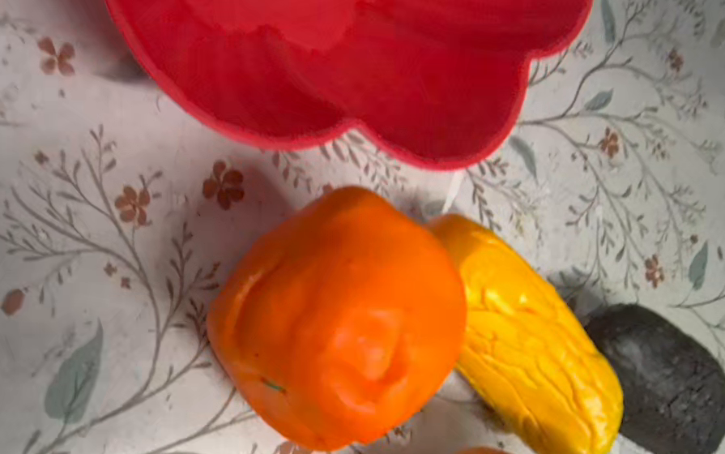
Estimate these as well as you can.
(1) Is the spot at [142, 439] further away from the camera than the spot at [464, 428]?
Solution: No.
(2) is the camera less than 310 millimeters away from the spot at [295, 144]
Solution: Yes.
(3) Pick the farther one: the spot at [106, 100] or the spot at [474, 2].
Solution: The spot at [474, 2].
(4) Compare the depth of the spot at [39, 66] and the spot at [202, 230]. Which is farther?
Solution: The spot at [202, 230].
